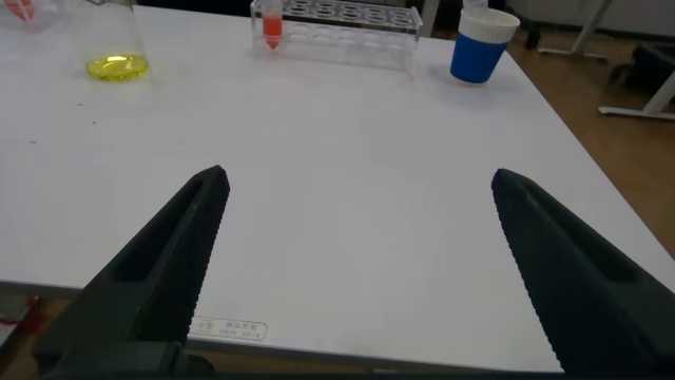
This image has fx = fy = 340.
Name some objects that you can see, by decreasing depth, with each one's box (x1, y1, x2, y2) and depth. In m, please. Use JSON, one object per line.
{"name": "clear container with red liquid", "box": [251, 0, 422, 75], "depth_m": 0.600}
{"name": "blue and white paper cup", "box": [450, 8, 520, 83], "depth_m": 0.444}
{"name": "glass beaker with yellow liquid", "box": [57, 0, 150, 81], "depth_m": 0.394}

